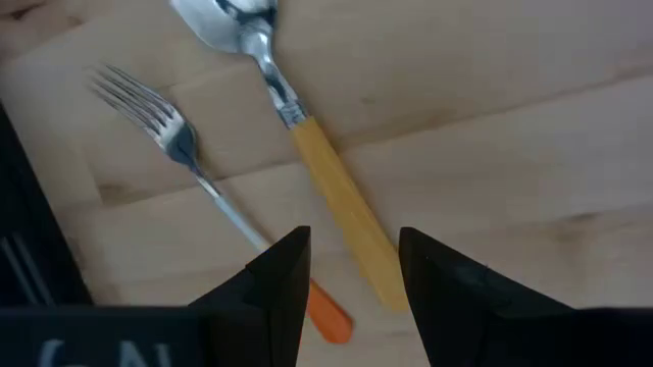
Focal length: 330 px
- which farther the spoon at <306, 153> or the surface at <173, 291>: The surface at <173, 291>.
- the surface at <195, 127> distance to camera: 15.6 centimetres.
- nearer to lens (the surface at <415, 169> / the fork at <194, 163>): The surface at <415, 169>.
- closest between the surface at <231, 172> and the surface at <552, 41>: The surface at <552, 41>.
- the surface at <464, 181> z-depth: 13.2 centimetres.
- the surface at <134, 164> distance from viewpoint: 17.2 centimetres.
